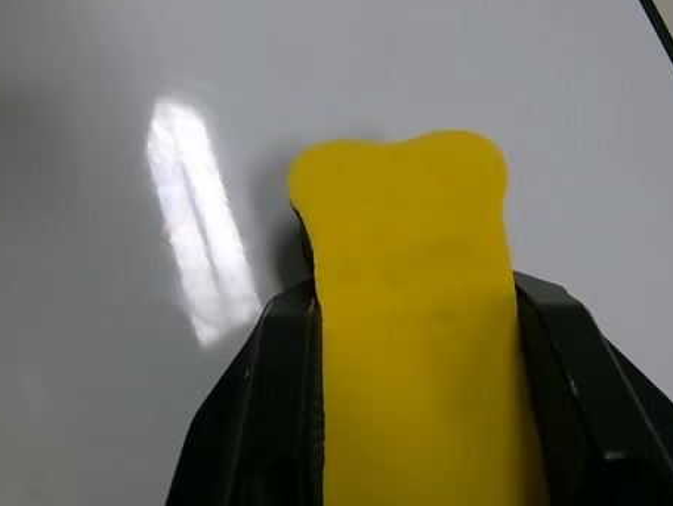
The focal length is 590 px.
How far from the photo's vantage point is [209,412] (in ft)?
0.22

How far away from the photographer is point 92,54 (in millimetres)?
126

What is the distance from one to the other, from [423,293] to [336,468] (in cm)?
2.7

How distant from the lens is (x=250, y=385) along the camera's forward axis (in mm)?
69

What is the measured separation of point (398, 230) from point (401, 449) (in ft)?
0.10

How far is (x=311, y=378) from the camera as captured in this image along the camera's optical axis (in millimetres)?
72

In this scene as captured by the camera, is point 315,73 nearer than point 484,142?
No

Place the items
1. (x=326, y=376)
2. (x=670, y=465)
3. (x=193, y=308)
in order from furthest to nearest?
(x=193, y=308)
(x=326, y=376)
(x=670, y=465)

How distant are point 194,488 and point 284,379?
0.01 metres

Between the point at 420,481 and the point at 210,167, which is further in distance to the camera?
the point at 210,167

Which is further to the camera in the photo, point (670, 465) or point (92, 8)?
point (92, 8)

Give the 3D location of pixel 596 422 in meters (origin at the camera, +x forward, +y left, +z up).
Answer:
(0.063, -0.028, -0.019)

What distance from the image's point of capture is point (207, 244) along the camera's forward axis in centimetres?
12.0

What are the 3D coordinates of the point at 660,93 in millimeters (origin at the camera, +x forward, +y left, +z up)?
(157, -90, 44)

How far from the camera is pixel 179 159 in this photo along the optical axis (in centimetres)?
12.4

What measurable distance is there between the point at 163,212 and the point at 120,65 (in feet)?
0.12

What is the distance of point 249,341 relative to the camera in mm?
79

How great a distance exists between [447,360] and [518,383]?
1.0 cm

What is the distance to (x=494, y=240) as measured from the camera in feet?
0.29

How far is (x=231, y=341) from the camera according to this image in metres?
0.12

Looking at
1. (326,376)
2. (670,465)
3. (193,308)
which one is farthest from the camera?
(193,308)

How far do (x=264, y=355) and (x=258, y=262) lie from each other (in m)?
0.05

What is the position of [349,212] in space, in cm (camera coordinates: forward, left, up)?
(9.1, -0.2, 0.6)
